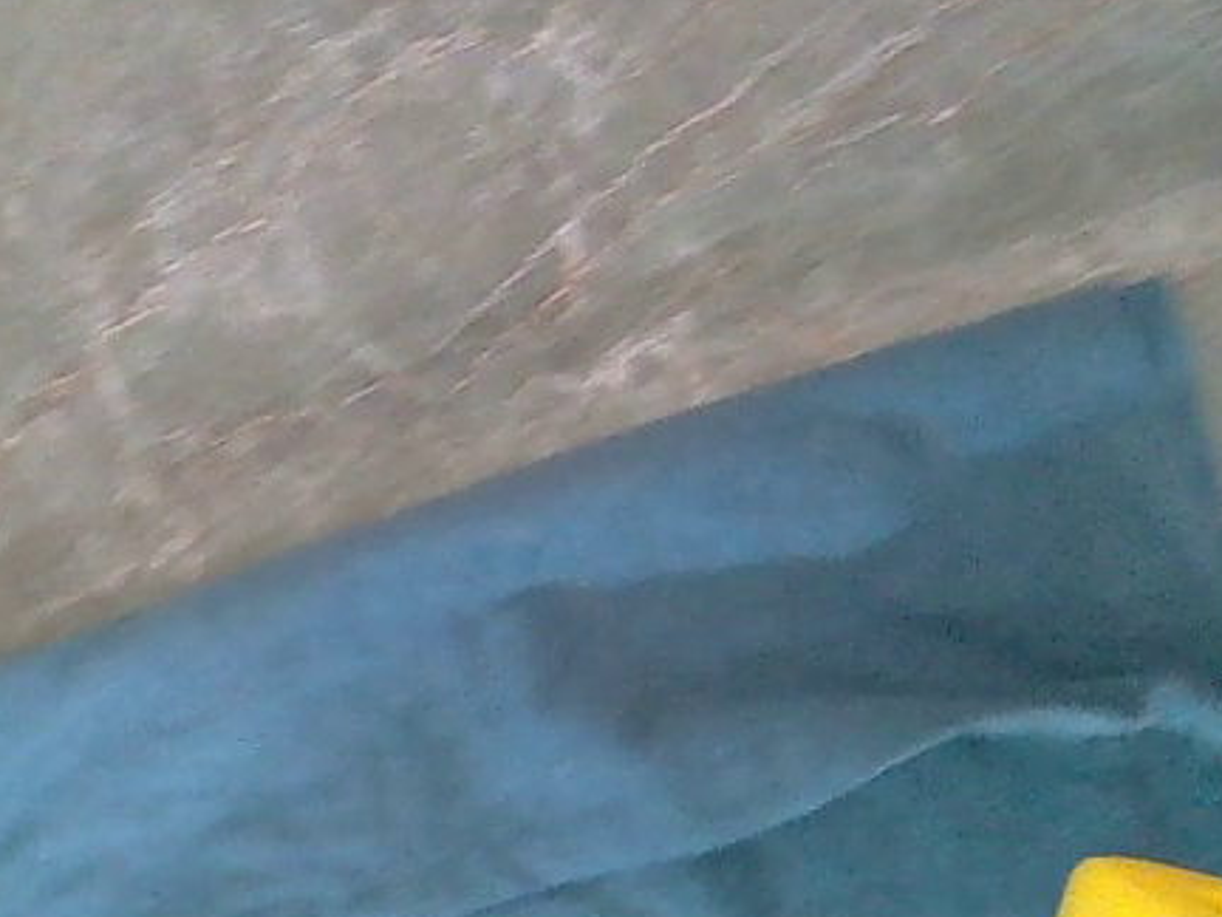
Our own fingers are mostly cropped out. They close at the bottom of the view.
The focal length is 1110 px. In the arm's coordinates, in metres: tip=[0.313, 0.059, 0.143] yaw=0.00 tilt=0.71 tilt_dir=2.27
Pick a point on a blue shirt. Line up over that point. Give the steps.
Blue shirt: at (657, 791)
Where the gripper would land: (832, 728)
Error right in the picture ≈ -0.034 m
Error up in the picture ≈ -0.014 m
Picture right, in the arm's axes = (cos(yaw), sin(yaw)) = (cos(0.00), sin(0.00)) = (1.000, 0.000)
Picture up, in the arm's axes = (-sin(yaw), cos(yaw)) = (0.000, 1.000)
Move = error right · picture right + error up · picture up = -0.034 · (1.000, 0.000) + (-0.014) · (0.000, 1.000) = (-0.034, -0.014) m
Target = tip + move = (0.313, 0.059) + (-0.034, -0.014) = (0.279, 0.045) m
Distance to move = √((-0.034)² + (-0.014)²) = 0.037 m
Lined up before the move (within 0.02 m)? 0.037 ≥ 0.02, so no
